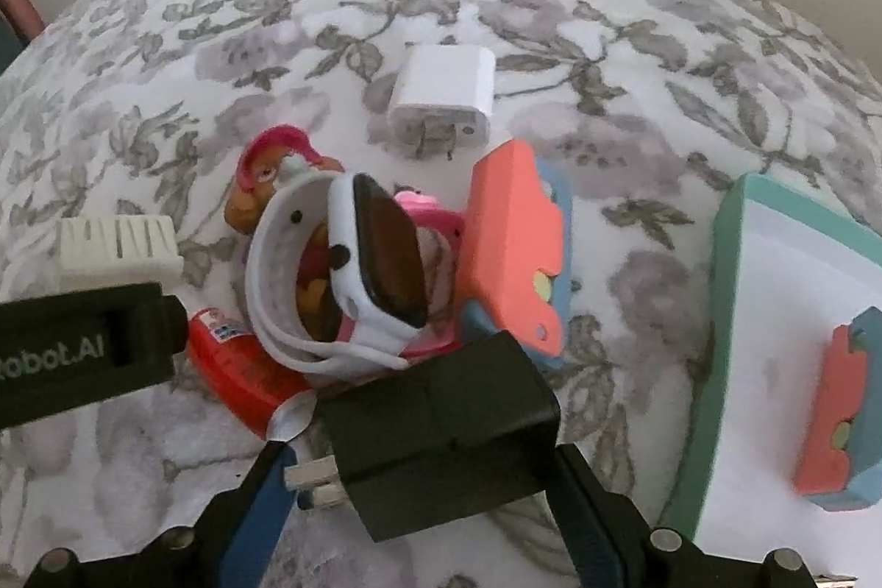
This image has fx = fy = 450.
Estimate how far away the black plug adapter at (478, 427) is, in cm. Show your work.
Physical size ≈ 5.1 cm
Edge pixels: (340, 480), (555, 398)
Size in the image = √((555 − 340)² + (480 − 398)²) = 230 px
Distance = focal length × physical size / size in the image = 450 × 5.1 / 230 = 10.0 cm
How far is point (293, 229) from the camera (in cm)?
12.9
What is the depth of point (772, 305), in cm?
13.5
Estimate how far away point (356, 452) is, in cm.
9.8
